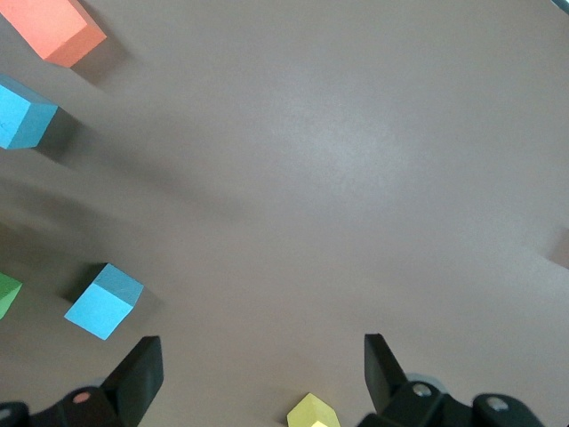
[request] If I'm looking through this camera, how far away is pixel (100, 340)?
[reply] 0.502 m
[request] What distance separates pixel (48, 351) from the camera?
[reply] 0.495 m
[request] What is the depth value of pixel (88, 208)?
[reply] 0.452 m
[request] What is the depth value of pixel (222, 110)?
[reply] 0.446 m
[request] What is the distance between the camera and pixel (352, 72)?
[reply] 0.457 m
